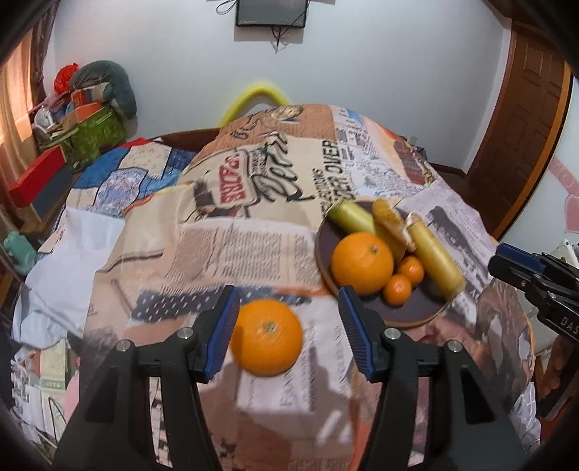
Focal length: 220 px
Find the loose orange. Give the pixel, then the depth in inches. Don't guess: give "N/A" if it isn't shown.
(267, 337), 5.8 inches
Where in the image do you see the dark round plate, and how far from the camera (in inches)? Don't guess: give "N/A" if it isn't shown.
(416, 312), 8.3 inches
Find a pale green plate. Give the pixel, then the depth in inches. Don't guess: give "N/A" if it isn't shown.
N/A
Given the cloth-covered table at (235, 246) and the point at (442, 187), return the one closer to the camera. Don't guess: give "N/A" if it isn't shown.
The cloth-covered table at (235, 246)
